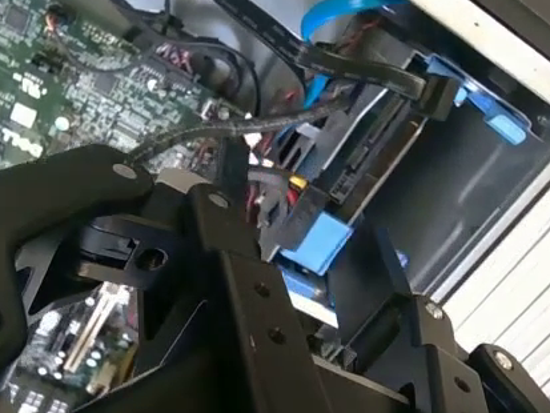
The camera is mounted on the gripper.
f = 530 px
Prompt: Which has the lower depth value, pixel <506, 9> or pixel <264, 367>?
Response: Pixel <264, 367>.

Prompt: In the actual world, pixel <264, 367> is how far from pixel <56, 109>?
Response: 30.4 cm.

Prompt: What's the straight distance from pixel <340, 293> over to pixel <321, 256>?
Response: 8.2 cm.

